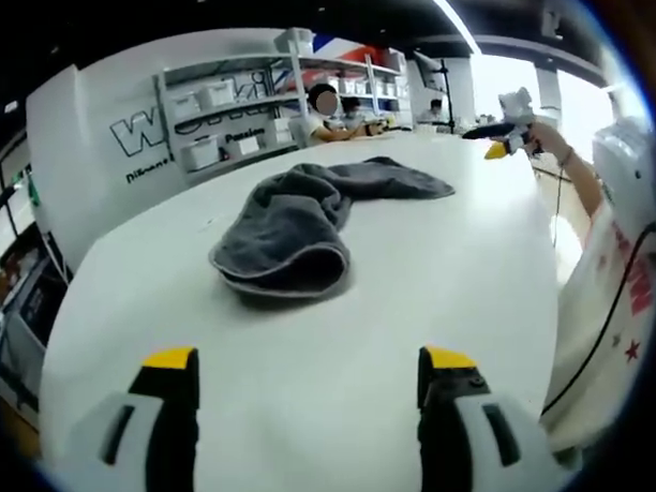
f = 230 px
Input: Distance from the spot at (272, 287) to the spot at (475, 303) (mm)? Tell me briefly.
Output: Somewhere around 213 millimetres.
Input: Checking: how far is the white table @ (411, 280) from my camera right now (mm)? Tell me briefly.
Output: 236 millimetres from the camera.
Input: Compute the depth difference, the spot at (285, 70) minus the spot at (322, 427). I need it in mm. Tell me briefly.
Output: By about 2314 millimetres.
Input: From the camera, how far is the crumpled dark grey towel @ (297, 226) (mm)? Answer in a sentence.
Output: It's roughly 300 millimetres from the lens.
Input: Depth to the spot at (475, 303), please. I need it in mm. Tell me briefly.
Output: Somewhere near 189 millimetres.
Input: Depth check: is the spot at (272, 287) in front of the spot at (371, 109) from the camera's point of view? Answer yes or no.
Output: yes
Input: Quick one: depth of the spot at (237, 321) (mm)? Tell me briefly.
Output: Around 214 millimetres.
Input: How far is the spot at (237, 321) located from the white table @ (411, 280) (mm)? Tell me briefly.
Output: Just about 192 millimetres.
